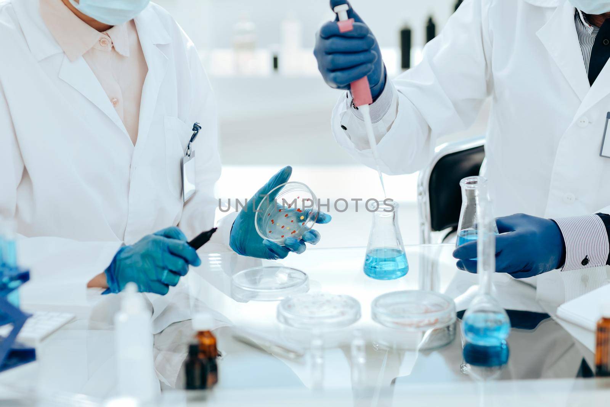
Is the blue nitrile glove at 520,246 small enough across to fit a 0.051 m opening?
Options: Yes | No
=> No
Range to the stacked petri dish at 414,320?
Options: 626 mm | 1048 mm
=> 1048 mm
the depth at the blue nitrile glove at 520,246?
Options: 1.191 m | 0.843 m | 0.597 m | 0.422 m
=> 1.191 m
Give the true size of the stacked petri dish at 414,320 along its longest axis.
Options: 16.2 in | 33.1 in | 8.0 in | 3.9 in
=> 3.9 in
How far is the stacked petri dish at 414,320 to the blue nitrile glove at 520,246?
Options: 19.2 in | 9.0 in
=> 9.0 in
